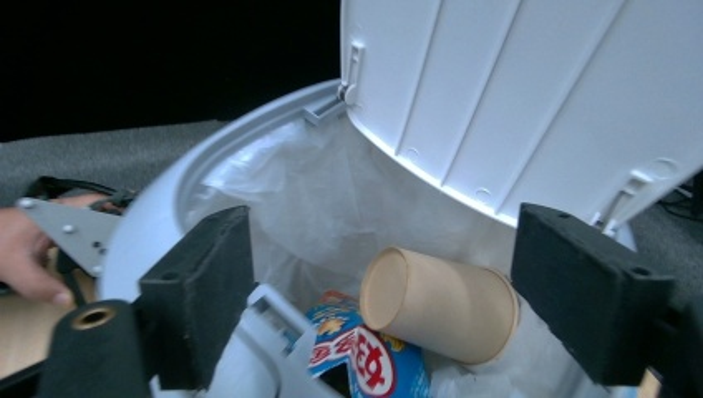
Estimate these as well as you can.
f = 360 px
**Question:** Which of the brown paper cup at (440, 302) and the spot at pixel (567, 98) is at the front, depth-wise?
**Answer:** The spot at pixel (567, 98), I think.

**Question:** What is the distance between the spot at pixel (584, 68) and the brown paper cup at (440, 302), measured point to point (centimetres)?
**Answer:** I get 13.9 centimetres.

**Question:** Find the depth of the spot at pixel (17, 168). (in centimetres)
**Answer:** Maybe 128.1 centimetres.

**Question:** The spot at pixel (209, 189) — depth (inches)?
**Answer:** It's about 6.8 inches away.

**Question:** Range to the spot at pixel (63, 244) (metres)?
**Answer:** About 0.259 metres.

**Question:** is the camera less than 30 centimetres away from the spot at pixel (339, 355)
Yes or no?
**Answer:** Yes.

